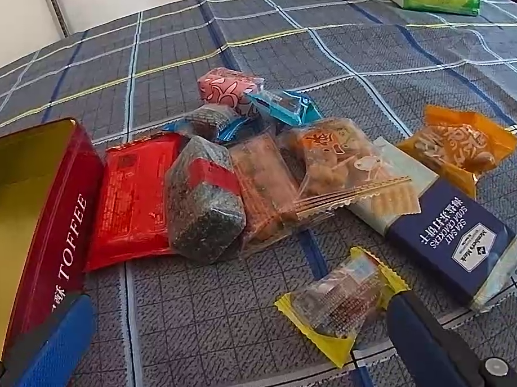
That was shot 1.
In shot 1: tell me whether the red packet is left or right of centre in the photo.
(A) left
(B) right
A
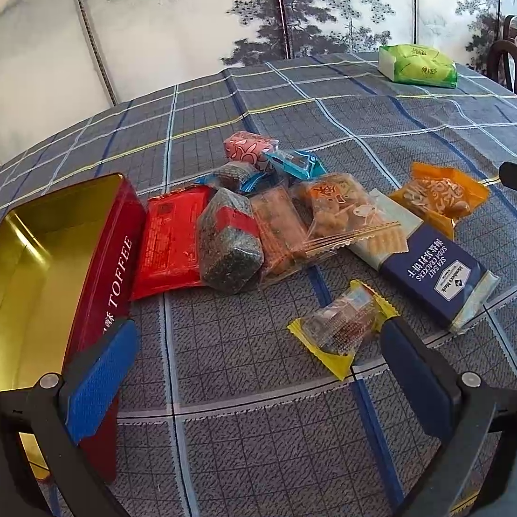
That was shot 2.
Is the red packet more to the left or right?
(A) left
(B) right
A
